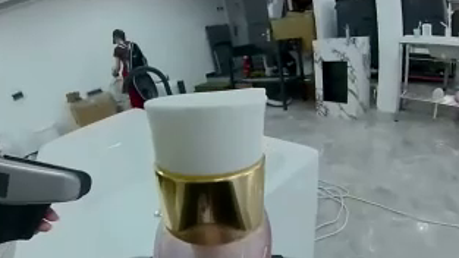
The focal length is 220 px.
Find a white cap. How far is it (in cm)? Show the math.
Position in the image: (204, 131)
Opposite edges: (151, 138), (263, 129)
Size in pixels = sqrt((263 - 151)^2 + (138 - 129)^2) = 112 px
True size: about 3.2 cm
Distance = focal length * true size / size in pixels = 220 * 3.2 / 112 = 6.3 cm
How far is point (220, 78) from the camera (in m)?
4.483
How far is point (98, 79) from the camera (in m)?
3.410
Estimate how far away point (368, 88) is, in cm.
206.5
